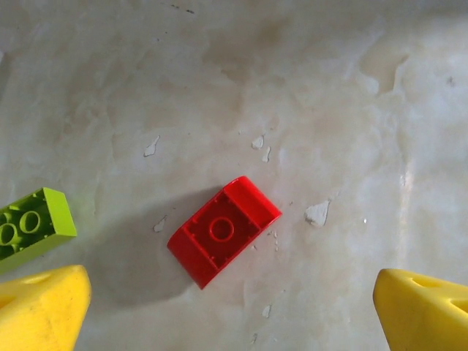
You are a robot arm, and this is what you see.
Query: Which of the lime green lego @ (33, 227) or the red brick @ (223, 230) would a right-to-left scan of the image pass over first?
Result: The red brick
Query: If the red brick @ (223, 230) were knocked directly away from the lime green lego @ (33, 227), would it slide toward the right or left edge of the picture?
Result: Right
